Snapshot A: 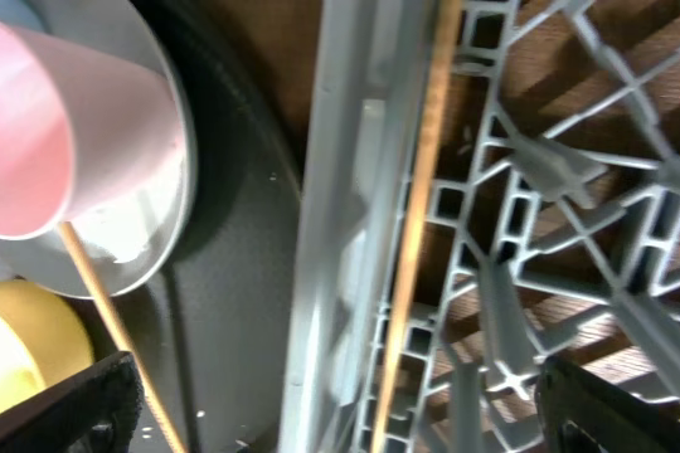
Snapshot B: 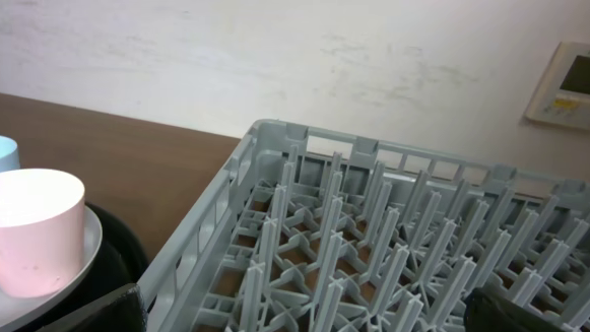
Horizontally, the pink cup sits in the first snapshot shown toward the left.
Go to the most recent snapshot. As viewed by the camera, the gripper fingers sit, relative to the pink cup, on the right.
